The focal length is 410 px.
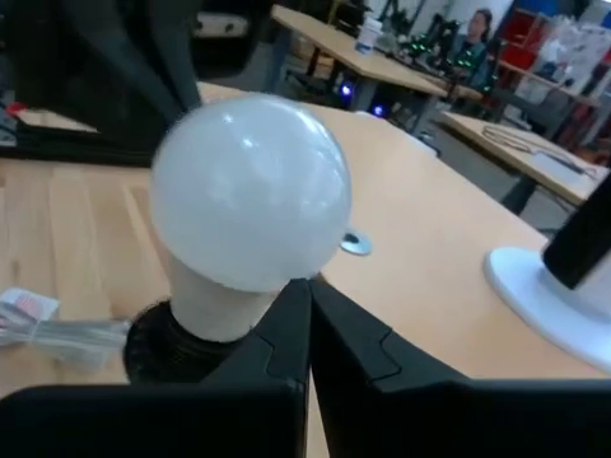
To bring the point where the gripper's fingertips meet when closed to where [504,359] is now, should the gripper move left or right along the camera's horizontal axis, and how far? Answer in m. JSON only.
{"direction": "right", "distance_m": 0.258}

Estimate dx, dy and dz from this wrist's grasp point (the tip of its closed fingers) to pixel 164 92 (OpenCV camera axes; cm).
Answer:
(-5.4, -6.8, 3.8)

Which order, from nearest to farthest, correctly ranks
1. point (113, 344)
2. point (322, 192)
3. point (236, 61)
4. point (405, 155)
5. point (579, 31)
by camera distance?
point (322, 192) → point (236, 61) → point (113, 344) → point (405, 155) → point (579, 31)

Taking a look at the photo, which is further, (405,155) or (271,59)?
(271,59)

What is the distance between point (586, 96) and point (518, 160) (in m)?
4.043

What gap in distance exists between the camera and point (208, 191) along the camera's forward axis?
0.104 metres

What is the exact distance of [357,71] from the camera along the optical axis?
231.9 centimetres

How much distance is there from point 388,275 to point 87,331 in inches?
16.45

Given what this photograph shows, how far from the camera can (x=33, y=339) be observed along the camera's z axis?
33.2 centimetres

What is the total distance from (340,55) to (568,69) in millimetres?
3527

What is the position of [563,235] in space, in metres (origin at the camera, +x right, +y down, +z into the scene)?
(0.418, 0.011, 0.702)

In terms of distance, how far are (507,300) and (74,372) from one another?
2.047 ft

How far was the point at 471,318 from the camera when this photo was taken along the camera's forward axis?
61.4 cm

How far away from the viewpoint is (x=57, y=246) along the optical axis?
0.426 metres

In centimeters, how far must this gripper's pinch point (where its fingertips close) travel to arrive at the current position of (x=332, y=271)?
46.9

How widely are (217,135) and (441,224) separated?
2.664 ft

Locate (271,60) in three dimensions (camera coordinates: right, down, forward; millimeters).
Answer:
(-285, -1401, 3426)

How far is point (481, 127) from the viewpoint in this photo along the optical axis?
5.309ft

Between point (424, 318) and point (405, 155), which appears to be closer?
point (424, 318)

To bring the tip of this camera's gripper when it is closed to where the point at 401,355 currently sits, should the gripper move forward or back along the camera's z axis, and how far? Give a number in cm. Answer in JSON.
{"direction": "back", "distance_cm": 4.2}

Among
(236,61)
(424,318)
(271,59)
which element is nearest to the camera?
(236,61)

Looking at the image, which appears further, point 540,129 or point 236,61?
point 540,129

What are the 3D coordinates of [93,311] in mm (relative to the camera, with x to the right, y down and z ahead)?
(-201, 78, 380)

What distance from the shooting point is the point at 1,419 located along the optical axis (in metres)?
0.032

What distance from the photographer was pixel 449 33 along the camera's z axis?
3.330 metres

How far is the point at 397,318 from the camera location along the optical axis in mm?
545

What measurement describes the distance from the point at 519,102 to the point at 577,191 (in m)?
4.164
